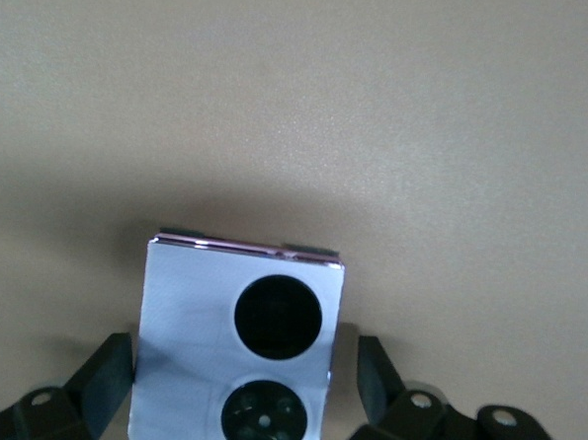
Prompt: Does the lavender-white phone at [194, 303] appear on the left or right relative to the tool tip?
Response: Left

